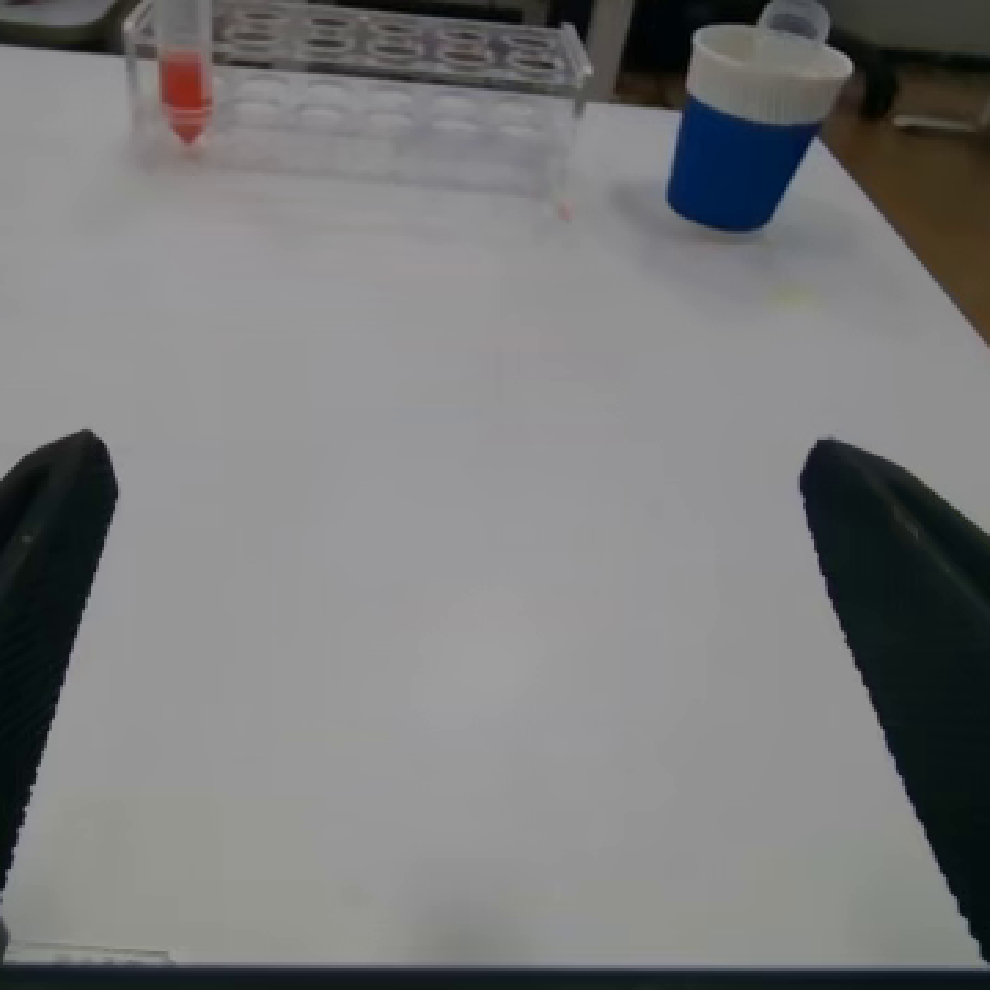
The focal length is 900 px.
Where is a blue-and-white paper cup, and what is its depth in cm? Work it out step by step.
Position in the image: (757, 108)
Endpoints: (725, 228), (770, 64)
Span in the image = √((770 - 725)² + (228 - 64)²) = 170 px
Actual span ≈ 8.5 cm
Depth = focal length × actual span / span in the image = 900 × 8.5 / 170 = 45.0 cm
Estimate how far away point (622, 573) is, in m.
0.311
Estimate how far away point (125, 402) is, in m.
0.352
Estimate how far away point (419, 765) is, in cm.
25.2
